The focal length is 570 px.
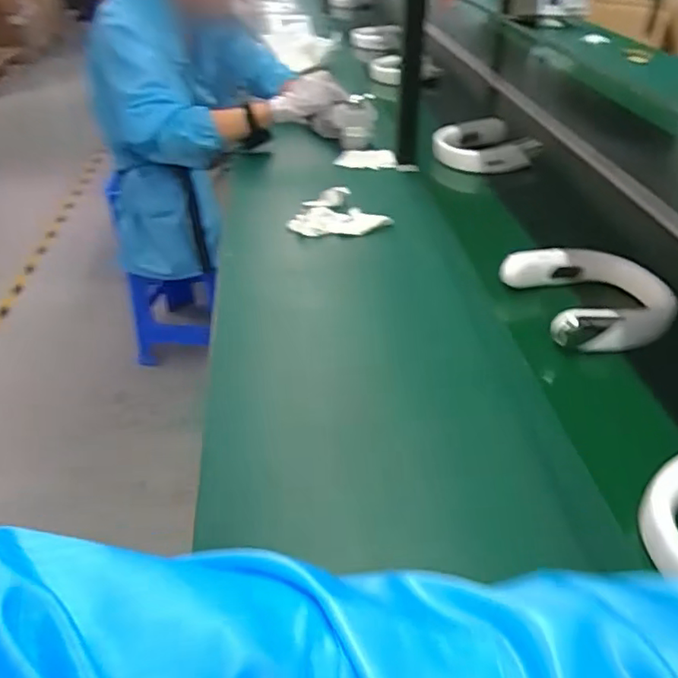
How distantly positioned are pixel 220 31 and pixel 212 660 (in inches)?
61.32

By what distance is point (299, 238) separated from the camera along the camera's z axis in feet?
3.281

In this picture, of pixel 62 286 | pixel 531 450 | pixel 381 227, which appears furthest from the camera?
pixel 62 286

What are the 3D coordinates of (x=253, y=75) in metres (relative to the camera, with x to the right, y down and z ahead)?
(-0.212, -0.660, 1.505)

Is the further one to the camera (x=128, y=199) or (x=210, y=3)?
(x=128, y=199)

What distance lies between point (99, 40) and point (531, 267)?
1075 mm

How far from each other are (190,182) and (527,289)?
3.404 ft

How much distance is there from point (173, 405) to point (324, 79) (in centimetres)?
106.7

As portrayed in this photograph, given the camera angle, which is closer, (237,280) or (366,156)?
(237,280)

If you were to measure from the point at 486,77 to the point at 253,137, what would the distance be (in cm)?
103.5

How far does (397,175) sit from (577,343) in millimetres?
659

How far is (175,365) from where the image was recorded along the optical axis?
1.883 meters

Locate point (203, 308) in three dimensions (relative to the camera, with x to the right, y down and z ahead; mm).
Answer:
(-524, -115, 2263)

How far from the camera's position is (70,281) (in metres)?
2.360

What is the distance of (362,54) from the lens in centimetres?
235.4

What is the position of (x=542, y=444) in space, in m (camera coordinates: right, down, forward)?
(0.223, 0.115, 0.606)

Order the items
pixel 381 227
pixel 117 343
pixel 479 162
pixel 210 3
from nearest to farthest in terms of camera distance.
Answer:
1. pixel 381 227
2. pixel 479 162
3. pixel 210 3
4. pixel 117 343

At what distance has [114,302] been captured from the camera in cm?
220.1

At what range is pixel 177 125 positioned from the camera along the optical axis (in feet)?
4.035

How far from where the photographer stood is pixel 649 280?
2.640ft

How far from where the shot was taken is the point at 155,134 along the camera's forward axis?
1229mm

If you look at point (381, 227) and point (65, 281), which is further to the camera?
point (65, 281)

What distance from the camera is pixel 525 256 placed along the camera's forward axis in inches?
32.60
